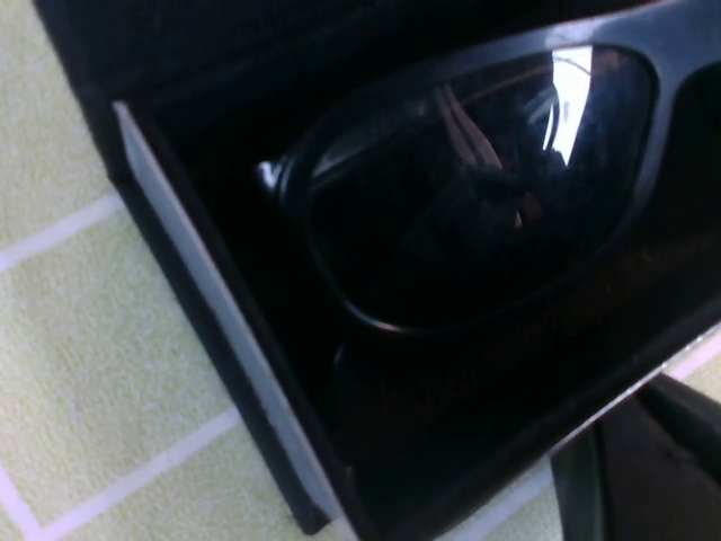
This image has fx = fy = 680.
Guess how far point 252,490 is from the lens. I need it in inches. 4.6
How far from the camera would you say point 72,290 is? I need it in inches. 4.5
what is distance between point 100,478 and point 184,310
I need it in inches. 1.2
